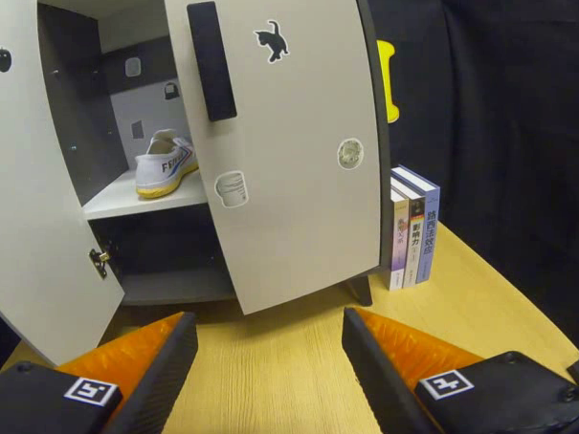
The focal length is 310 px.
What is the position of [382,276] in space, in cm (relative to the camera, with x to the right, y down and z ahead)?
(21.6, 16.1, 67.7)

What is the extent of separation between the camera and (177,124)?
62.5cm

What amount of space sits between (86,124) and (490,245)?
126.0 cm

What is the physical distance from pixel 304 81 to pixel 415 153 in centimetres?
73.9

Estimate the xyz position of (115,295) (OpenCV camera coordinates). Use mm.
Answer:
(-300, 169, 460)

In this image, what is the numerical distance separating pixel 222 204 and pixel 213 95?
15.7 centimetres

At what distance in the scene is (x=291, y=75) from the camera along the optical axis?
0.33 m

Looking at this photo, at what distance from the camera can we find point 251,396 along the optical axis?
415 mm

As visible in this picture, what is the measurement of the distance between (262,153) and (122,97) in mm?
450

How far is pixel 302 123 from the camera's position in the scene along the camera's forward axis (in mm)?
364

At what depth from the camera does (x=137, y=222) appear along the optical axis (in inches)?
25.55

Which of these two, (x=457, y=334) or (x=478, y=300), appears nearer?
(x=457, y=334)

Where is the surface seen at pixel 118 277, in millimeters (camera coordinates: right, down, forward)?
(-316, 140, 501)

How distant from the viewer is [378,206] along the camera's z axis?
1.523 ft

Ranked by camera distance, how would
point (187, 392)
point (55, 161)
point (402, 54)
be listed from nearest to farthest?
point (55, 161) → point (187, 392) → point (402, 54)

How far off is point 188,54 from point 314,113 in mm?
176

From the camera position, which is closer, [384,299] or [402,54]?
[384,299]

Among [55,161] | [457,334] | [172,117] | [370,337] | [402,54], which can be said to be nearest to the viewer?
[370,337]

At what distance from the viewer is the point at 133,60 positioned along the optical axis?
52.8 centimetres

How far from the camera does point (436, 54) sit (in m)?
0.79

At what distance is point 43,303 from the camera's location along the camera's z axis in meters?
0.28

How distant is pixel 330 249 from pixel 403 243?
0.614 feet

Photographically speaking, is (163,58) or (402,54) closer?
(163,58)
